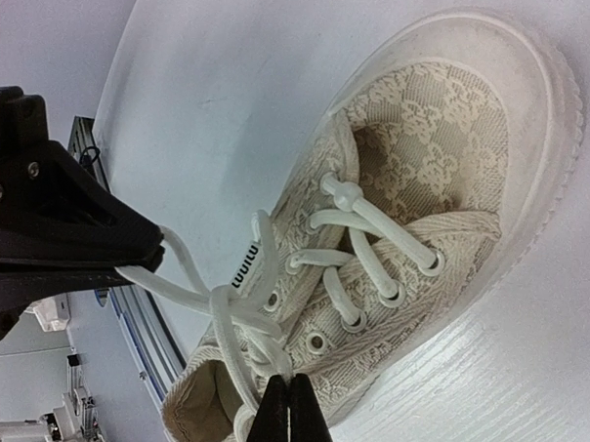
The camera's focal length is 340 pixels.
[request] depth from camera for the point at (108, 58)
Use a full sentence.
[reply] Seen from the camera, the point at (108, 58) lies at a depth of 475 millimetres.
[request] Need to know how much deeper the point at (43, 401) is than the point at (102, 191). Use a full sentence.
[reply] The camera's distance to the point at (43, 401) is greater than its distance to the point at (102, 191) by 1130 millimetres.
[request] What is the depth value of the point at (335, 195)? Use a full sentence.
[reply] The camera is separated from the point at (335, 195) by 109 millimetres.
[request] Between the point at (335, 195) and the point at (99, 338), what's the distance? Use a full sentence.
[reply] distance from the point at (335, 195) to the point at (99, 338) is roughly 563 millimetres
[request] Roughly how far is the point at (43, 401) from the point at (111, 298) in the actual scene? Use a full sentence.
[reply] As the crow flies, the point at (43, 401) to the point at (111, 298) is 1598 millimetres.
